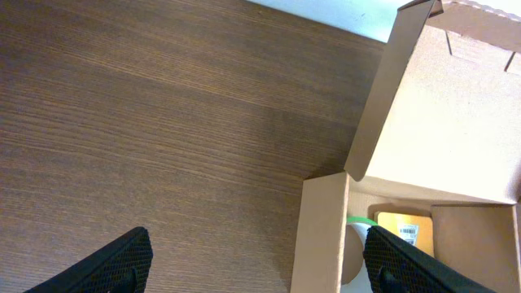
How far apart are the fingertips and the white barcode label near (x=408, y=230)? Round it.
about 31 centimeters
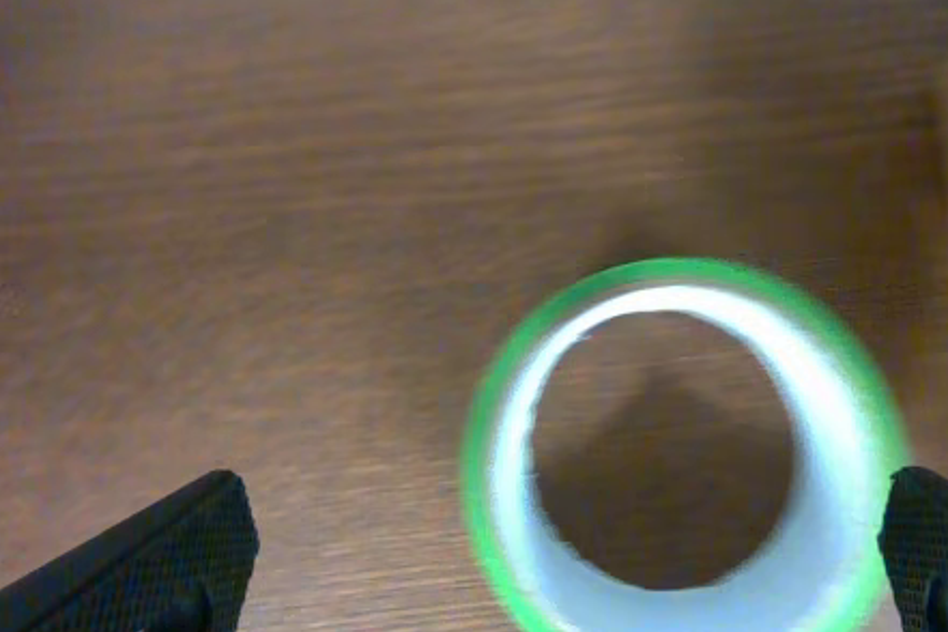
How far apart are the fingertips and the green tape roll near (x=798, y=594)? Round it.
about 8 centimeters
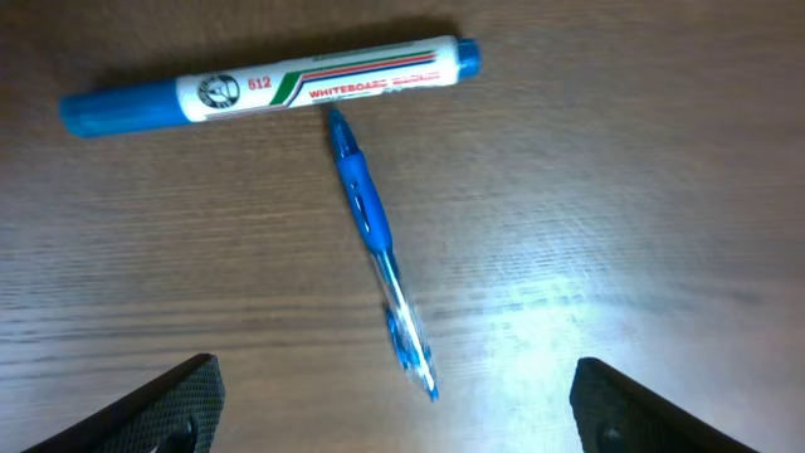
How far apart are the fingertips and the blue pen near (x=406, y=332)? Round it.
about 9 centimeters
